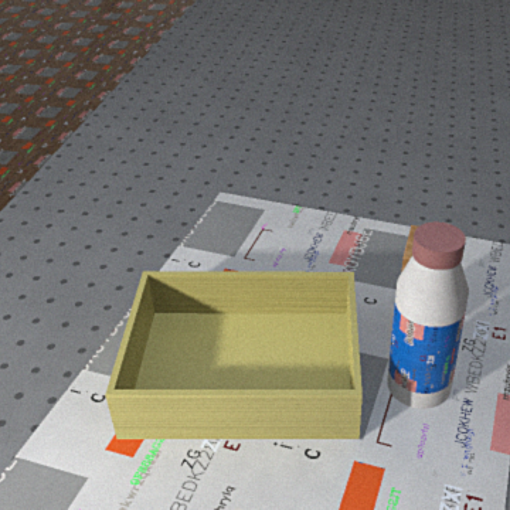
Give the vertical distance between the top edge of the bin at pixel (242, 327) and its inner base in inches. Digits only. 1.5
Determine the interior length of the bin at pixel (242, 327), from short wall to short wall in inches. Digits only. 5.7
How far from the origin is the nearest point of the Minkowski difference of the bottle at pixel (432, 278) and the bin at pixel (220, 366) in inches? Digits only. 0.9
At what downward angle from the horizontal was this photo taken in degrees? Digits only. 38
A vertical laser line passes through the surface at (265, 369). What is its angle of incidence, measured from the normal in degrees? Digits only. 0
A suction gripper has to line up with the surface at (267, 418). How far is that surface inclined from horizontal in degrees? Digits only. 90
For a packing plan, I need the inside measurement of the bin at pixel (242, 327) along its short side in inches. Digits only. 4.3
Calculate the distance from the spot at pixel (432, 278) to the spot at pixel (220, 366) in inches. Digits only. 6.7
